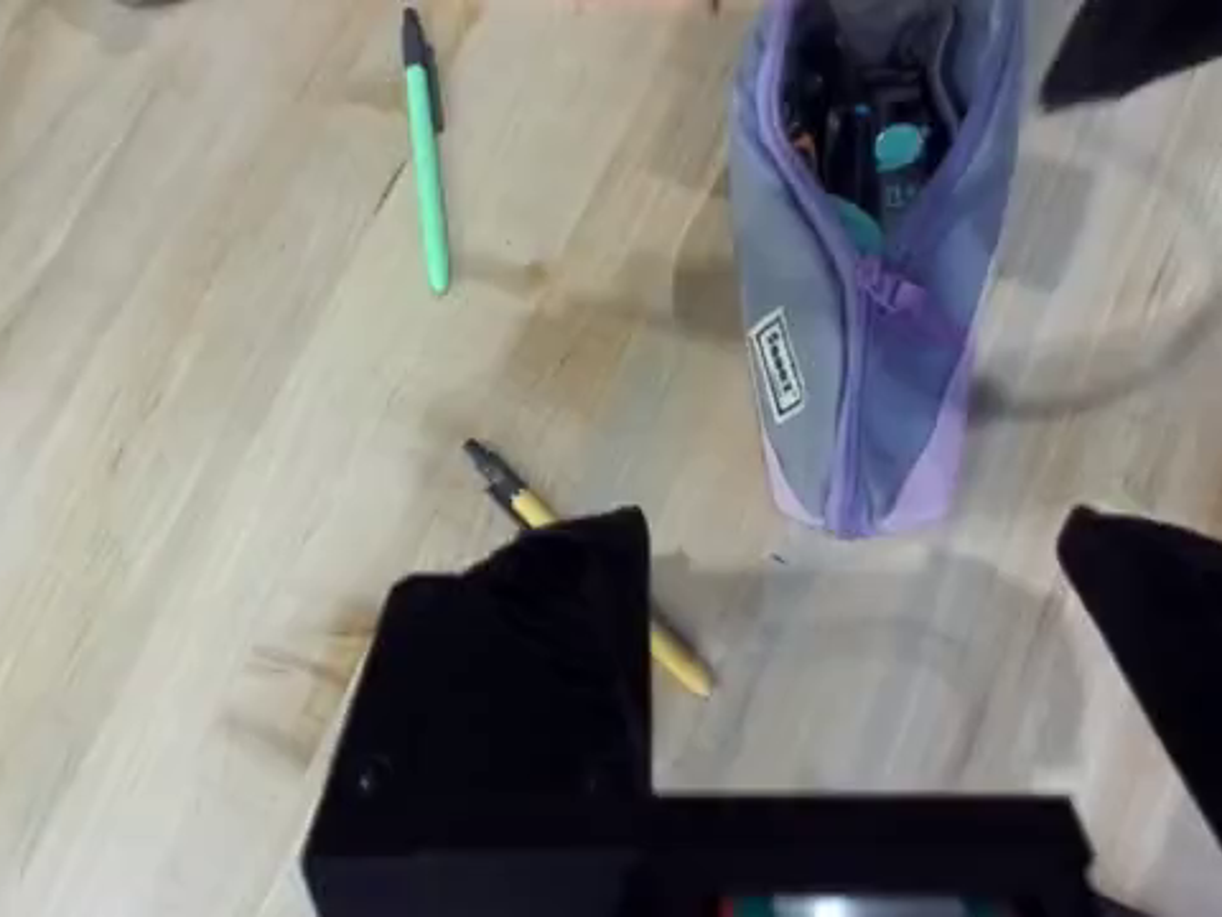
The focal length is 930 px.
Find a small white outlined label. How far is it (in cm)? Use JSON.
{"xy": [767, 334], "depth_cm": 34.9}
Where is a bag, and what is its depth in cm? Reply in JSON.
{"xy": [859, 319], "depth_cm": 30.7}
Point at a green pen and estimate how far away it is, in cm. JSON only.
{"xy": [416, 52], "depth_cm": 44.0}
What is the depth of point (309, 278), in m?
0.430
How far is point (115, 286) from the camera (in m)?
0.438
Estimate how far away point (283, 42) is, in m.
0.458
